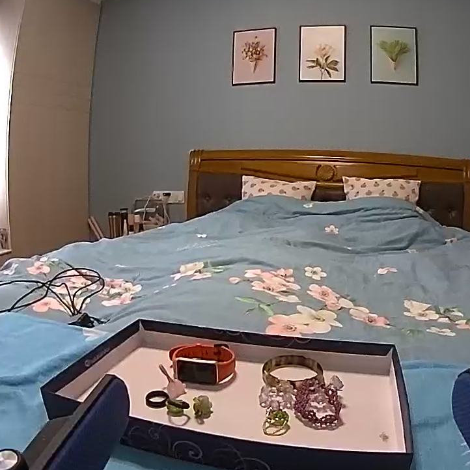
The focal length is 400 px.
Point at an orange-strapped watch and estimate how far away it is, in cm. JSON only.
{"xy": [197, 363], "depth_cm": 37.1}
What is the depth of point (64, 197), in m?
2.566
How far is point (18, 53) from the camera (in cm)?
185.8
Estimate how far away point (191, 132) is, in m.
2.557
